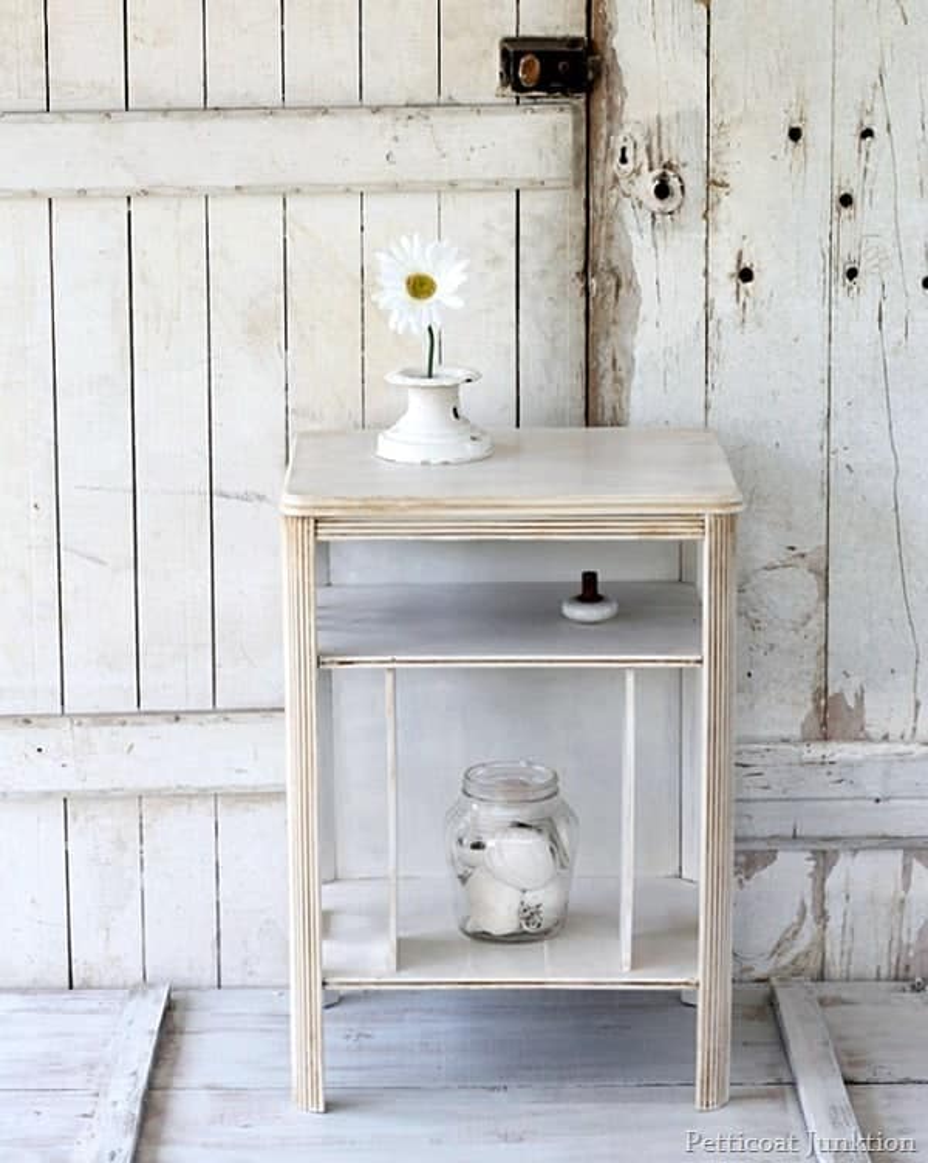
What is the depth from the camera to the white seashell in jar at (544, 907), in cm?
269.5
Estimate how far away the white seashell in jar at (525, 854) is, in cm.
268.2
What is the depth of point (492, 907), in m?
2.695
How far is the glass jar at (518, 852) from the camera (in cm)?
269.7
